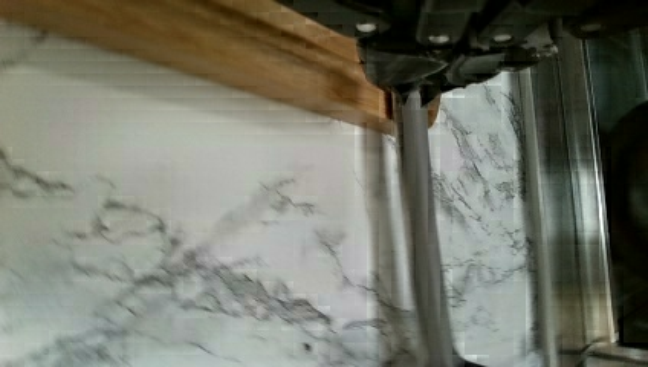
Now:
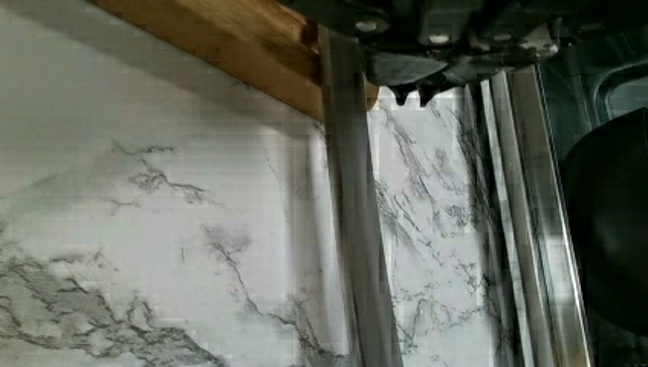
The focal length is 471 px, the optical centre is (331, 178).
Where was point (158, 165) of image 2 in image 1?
[286, 193]
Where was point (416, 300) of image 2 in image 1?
[466, 265]
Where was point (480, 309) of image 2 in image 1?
[521, 267]
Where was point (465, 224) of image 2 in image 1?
[513, 196]
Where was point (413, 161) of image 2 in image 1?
[468, 150]
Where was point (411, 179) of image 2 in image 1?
[466, 166]
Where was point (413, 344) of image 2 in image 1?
[462, 299]
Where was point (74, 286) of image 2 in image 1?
[245, 278]
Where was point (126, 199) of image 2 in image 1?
[269, 220]
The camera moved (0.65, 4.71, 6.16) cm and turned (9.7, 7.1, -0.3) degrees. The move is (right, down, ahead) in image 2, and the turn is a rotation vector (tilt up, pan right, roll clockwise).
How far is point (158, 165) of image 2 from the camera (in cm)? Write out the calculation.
Match in image 1: (286, 193)
Lens distortion: small
Corrected for the turn = (286, 193) rotated by (-9.7, -7.1, 0.3) degrees = (224, 275)
Shift in y = 275 - 165 = 110 px
Pixels from centre = 275 - 178 = 97 px
Depth = (focal length * move down - pixels from centre * move ahead) / shift = (471 * 4.71 - 97 * 6.16) / 110 = (2218.41 - 597.52) / 110 = 1620.89 / 110 = 14.7 cm
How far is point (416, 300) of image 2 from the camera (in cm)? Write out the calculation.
Match in image 1: (466, 265)
Lens distortion: small
Corrected for the turn = (466, 265) rotated by (-9.7, -7.1, 0.3) degrees = (409, 348)
Shift in y = 348 - 300 = 48 px
Pixels from centre = 348 - 178 = 170 px
Depth = (focal length * move down - pixels from centre * move ahead) / shift = (471 * 4.71 - 170 * 6.16) / 48 = (2218.41 - 1047.2) / 48 = 1171.21 / 48 = 24.4 cm
